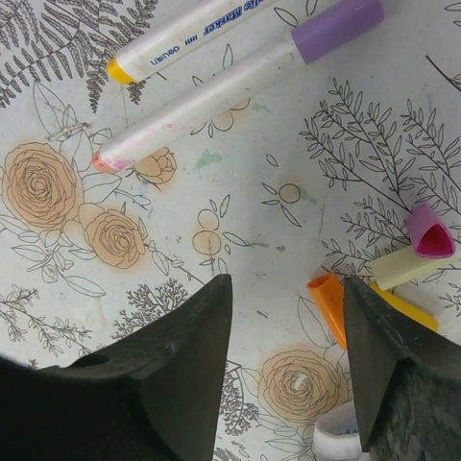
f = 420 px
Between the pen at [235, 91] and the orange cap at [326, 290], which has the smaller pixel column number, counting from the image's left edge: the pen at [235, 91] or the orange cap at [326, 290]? the pen
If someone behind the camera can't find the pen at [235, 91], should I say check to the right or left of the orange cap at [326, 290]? left
